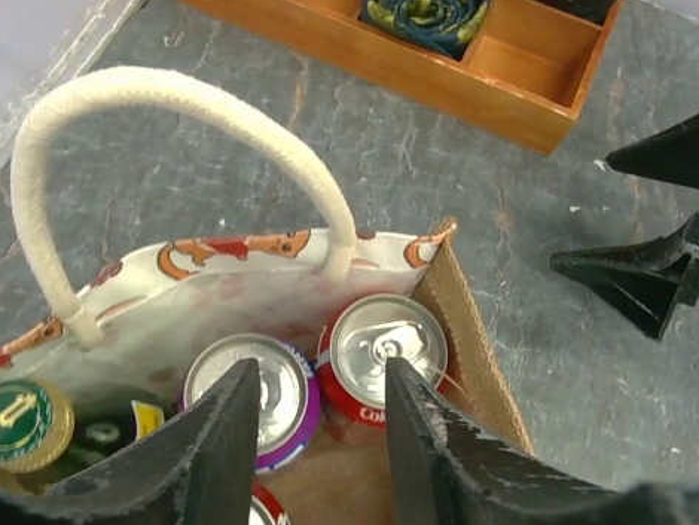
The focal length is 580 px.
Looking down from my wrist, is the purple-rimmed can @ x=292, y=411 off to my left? Yes.
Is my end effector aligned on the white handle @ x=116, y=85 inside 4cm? No.
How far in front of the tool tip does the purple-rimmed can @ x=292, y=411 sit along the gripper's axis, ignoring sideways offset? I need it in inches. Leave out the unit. 1.6
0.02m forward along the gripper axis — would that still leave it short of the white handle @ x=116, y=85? Yes.
